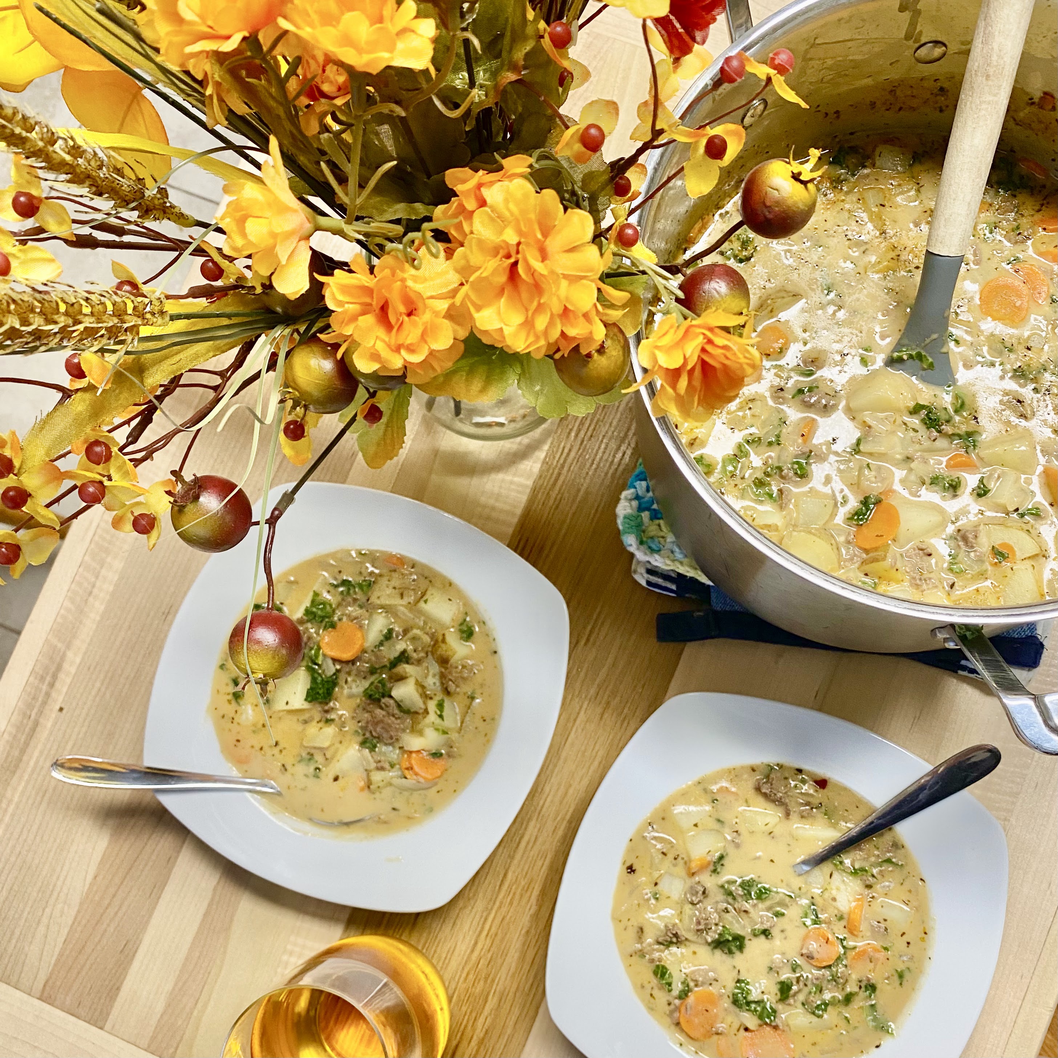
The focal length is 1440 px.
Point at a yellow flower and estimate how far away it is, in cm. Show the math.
Location: (532, 273)
Edges: (498, 184), (562, 353)
Span in pixels = √((562 - 498)² + (353 - 184)²) = 181 px
True span ≈ 5.9 cm
Distance from the camera = focal length · true span / span in pixels = 1440 · 5.9 / 181 = 46.9 cm
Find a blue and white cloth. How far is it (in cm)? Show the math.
Location: (728, 613)
Edges: (626, 549), (1036, 667)
Span in pixels = √((1036 - 626)² + (667 - 549)²) = 427 px
True span ≈ 21.3 cm
Distance from the camera = focal length · true span / span in pixels = 1440 · 21.3 / 427 = 71.8 cm
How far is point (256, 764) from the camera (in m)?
0.750
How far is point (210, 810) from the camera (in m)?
0.733
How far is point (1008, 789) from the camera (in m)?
0.730
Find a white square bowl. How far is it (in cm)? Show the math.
Location: (444, 832)
Edges: (244, 867), (492, 540)
Span in pixels = √((492 - 244)² + (867 - 540)²) = 410 px
True span ≈ 20.9 cm
Distance from the camera = focal length · true span / span in pixels = 1440 · 20.9 / 410 = 73.4 cm
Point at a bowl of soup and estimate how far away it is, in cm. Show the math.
Location: (365, 700)
Edges: (248, 869), (482, 532)
Span in pixels = √((482 - 248)² + (869 - 532)²) = 410 px
True span ≈ 21.2 cm
Distance from the camera = focal length · true span / span in pixels = 1440 · 21.2 / 410 = 74.5 cm
